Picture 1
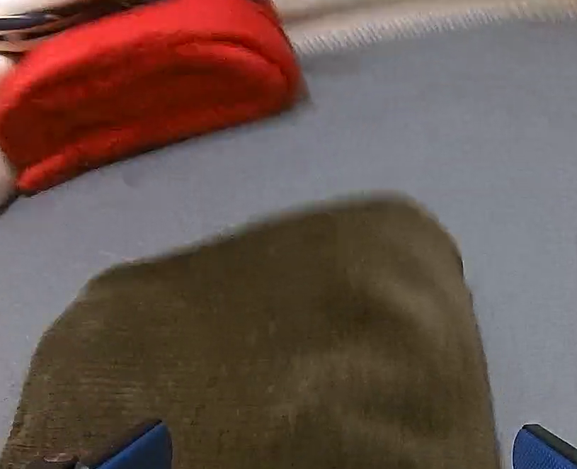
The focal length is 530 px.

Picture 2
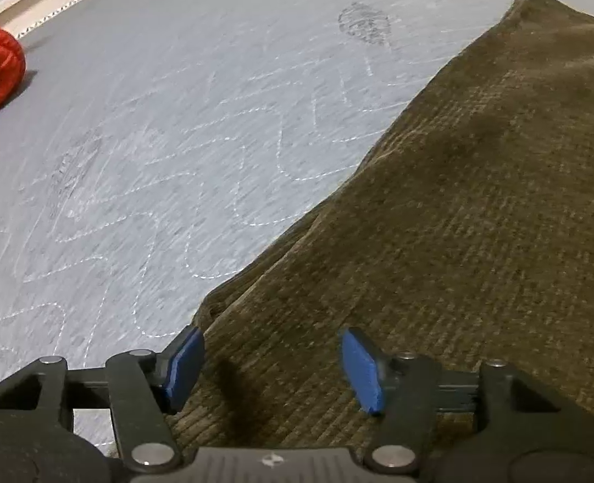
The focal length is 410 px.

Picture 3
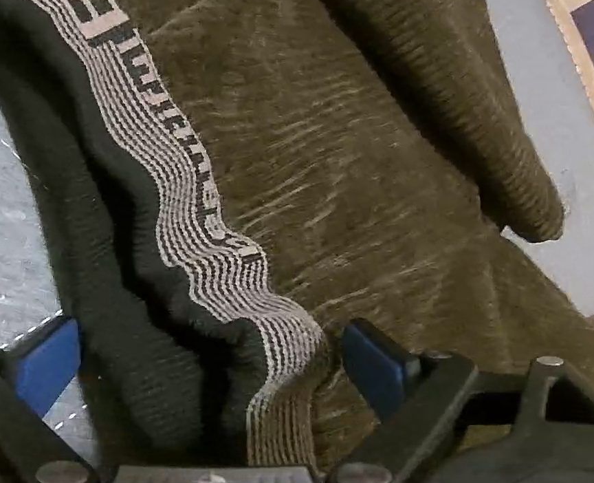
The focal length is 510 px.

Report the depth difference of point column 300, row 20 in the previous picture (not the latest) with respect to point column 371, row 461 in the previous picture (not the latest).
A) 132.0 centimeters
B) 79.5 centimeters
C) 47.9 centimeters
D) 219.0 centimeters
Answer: C
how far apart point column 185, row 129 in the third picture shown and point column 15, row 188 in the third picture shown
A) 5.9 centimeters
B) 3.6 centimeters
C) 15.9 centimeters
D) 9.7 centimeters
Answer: A
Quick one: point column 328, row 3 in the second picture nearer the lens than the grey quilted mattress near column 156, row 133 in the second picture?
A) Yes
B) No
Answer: B
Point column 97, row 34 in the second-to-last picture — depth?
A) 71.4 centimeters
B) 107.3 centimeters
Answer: A
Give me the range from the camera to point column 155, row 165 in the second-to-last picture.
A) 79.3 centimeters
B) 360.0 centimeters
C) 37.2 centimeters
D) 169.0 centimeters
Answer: C
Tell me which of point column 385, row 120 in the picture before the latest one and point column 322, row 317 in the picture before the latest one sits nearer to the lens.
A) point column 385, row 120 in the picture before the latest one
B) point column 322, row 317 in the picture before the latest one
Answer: B
